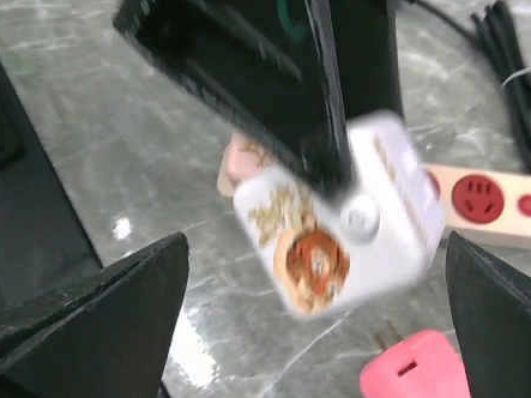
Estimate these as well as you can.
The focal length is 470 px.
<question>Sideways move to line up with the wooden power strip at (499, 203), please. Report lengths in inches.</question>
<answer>right: 4.8</answer>
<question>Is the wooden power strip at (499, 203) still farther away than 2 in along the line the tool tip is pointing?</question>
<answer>yes</answer>
